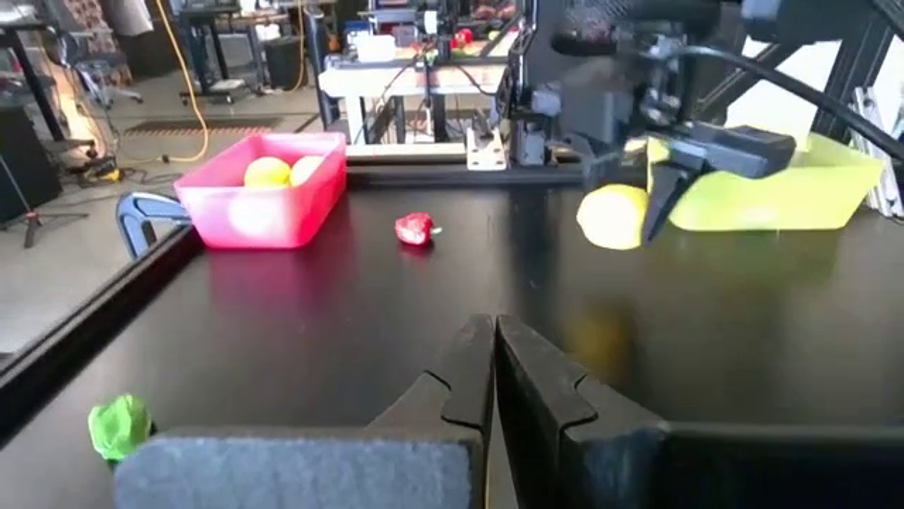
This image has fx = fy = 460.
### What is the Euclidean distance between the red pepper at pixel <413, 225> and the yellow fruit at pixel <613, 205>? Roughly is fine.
About 0.19 meters

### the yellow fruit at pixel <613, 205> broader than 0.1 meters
Nope

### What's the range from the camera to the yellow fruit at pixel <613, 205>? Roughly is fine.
About 0.35 meters

